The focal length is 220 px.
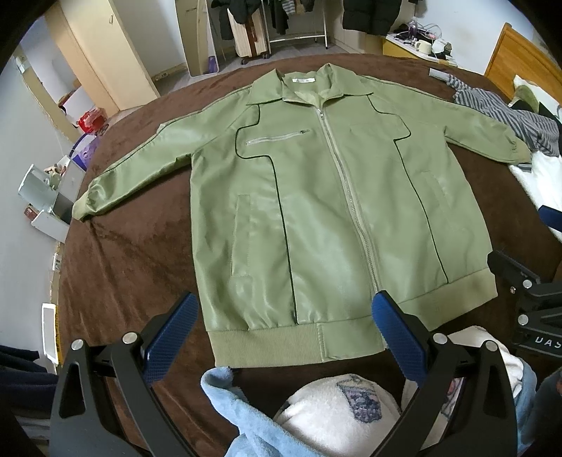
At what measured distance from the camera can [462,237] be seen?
0.240 metres

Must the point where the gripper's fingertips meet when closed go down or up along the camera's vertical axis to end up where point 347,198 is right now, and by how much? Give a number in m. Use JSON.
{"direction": "up", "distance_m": 0.079}

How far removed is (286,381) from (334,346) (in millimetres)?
77

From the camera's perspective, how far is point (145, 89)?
50.43 inches

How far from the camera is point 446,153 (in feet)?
0.966

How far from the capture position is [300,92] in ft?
1.248

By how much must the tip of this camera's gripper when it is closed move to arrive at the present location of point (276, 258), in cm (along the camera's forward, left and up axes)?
(11.3, 0.7, 0.6)

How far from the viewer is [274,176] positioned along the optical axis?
28.9 centimetres

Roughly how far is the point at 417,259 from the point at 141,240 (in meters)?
0.438

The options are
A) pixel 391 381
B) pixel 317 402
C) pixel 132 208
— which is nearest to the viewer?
pixel 317 402

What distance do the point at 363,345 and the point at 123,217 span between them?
1.557 feet

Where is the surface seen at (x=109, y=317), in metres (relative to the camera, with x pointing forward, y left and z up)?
(0.267, 0.307, -0.150)

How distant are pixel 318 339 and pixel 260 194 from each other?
0.190 metres

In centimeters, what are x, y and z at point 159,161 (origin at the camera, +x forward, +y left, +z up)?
(38.0, 25.7, 14.9)

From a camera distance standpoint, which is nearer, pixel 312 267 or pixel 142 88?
pixel 312 267

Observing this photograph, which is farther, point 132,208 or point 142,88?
point 142,88

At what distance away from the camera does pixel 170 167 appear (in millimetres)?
357

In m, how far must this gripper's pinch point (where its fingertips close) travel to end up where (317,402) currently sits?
0.113

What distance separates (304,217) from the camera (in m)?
0.258

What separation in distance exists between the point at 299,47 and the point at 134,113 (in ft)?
6.019

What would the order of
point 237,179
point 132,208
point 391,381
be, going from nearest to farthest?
point 391,381
point 237,179
point 132,208

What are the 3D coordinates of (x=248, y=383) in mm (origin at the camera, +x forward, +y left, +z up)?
(218, 43, -186)

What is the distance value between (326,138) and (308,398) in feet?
1.145

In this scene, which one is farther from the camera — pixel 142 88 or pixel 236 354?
pixel 142 88

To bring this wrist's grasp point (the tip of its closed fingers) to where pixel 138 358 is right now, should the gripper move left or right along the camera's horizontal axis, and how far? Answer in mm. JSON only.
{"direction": "left", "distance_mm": 52}

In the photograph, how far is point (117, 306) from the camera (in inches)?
10.89

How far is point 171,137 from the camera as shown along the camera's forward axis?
400mm
